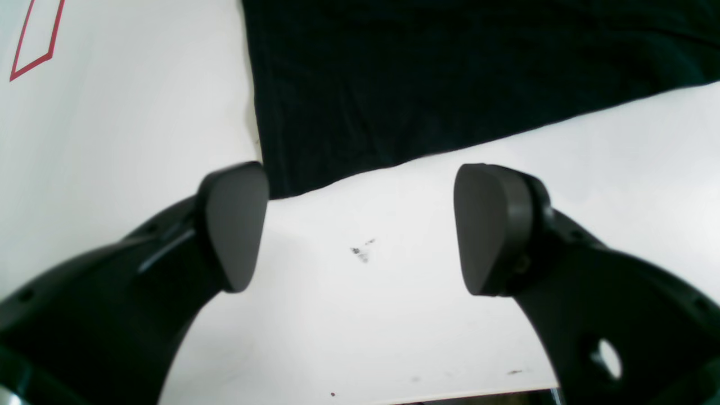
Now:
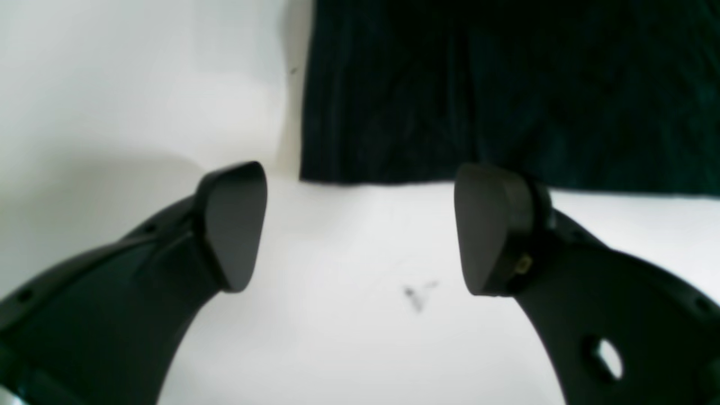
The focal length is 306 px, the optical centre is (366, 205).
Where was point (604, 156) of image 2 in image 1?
[471, 119]
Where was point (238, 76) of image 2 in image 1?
[228, 153]
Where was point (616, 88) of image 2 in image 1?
[466, 71]
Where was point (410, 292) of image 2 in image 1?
[357, 251]
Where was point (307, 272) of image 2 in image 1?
[285, 253]
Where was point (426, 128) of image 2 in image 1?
[337, 145]
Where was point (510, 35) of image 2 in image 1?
[378, 70]
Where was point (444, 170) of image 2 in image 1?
[353, 166]
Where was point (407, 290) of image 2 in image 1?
[354, 249]
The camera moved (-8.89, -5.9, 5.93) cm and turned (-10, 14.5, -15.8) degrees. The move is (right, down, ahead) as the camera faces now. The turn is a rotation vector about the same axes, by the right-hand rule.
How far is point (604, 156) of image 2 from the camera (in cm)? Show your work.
Match in image 1: (471, 119)
Lens distortion: small
With the camera's turn undone = (471, 119) rotated by (10, -14.5, 15.8) degrees = (420, 88)
Parallax in x = 420 - 604 = -184 px
Pixels from centre = 420 - 366 = 54 px
Depth = (focal length × move right - pixels from centre × move ahead) / parallax = (306 × (-8.89) - 54 × 5.93) / (-184) = (-2720.34 - 320.22) / (-184) = -3040.56 / (-184) = 16.5 cm
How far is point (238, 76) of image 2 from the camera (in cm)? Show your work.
Match in image 1: (228, 153)
Lens distortion: small
With the camera's turn undone = (228, 153) rotated by (10, -14.5, 15.8) degrees = (142, 25)
Parallax in x = 142 - 238 = -96 px
Pixels from centre = 142 - 366 = -224 px
Depth = (focal length × move right - pixels from centre × move ahead) / parallax = (306 × (-8.89) - (-224) × 5.93) / (-96) = (-2720.34 - (-1328.32)) / (-96) = -1392.02 / (-96) = 14.5 cm
